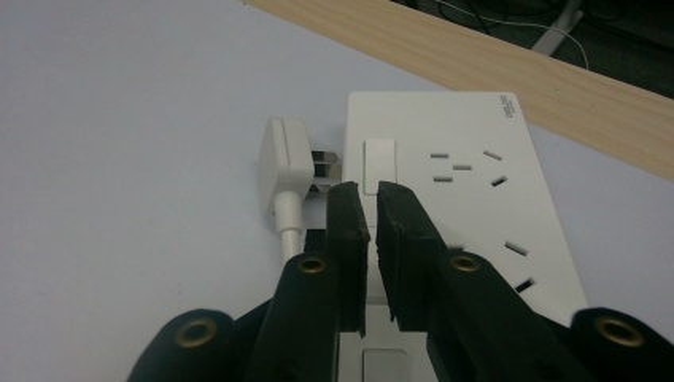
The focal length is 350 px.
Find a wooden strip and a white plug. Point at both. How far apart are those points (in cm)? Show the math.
Wooden strip: pixel (615, 116), depth ~ 22.1 cm
White plug: pixel (286, 163), depth ~ 14.1 cm
Difference in the image plane ~ 20.3 cm
Depth difference = 22.1 - 14.1 = 8.0 cm
Total distance = sqrt(difference in the image plane**2 + depth difference**2) = sqrt(20.3**2 + 8.0**2) = 21.8 cm
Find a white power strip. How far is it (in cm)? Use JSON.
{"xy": [441, 142], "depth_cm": 15.5}
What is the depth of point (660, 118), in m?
0.218
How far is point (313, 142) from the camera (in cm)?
19.2
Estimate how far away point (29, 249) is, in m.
0.162
